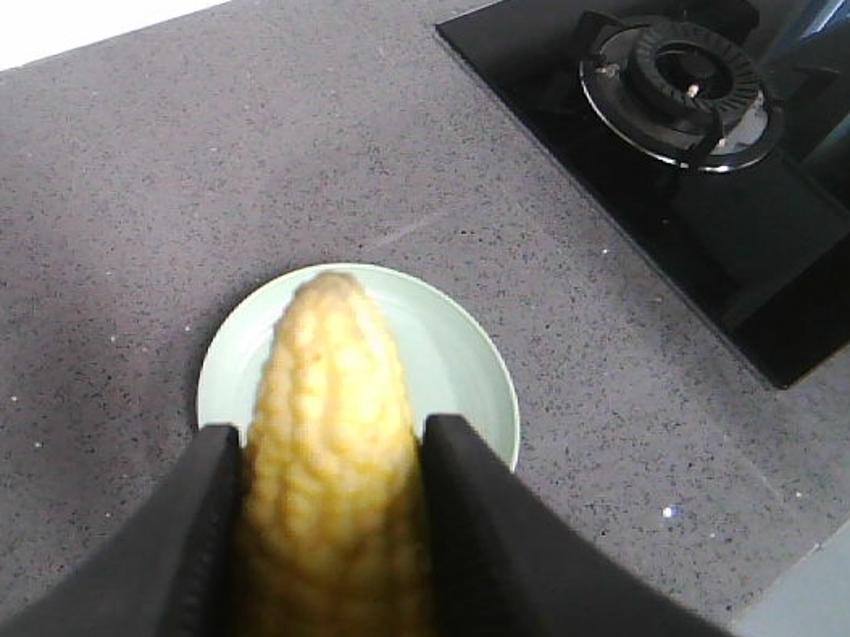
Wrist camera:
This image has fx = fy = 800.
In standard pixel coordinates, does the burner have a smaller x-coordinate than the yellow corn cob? No
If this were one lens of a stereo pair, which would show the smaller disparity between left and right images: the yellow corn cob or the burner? The burner
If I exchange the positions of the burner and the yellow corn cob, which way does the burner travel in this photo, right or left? Left
